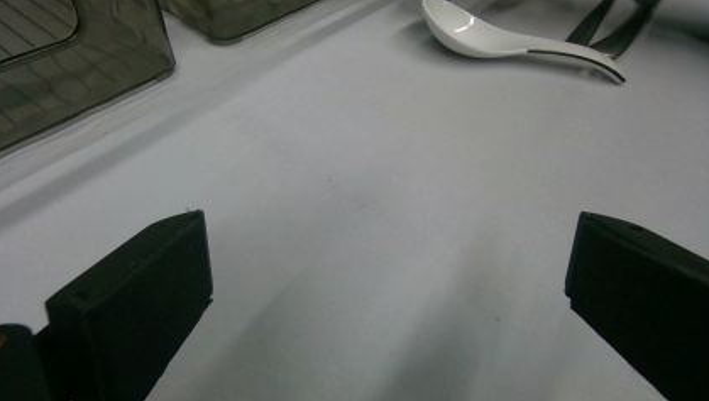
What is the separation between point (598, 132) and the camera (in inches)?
7.69

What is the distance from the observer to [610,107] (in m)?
0.211

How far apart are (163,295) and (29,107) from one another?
12.3 centimetres

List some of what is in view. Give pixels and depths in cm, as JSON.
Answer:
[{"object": "spoon", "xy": [505, 39], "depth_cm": 21.7}]

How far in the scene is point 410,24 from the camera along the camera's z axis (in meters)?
0.237

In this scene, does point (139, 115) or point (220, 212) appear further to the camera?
point (139, 115)

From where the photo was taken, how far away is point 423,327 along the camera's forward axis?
12.2cm

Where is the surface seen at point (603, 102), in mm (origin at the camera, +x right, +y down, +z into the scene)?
(146, -58, 213)

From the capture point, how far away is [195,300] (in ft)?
0.253

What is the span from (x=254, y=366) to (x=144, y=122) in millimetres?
115

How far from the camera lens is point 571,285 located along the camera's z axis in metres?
0.082

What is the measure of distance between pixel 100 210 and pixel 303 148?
0.263 ft

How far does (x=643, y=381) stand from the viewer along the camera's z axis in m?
0.120

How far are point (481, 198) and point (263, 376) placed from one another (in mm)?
109

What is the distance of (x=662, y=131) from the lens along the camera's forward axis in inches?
8.01

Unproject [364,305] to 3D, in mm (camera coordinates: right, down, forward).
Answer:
(3, 35, 124)

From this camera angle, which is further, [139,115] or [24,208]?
[139,115]

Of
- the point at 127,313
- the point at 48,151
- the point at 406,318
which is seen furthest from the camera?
the point at 48,151
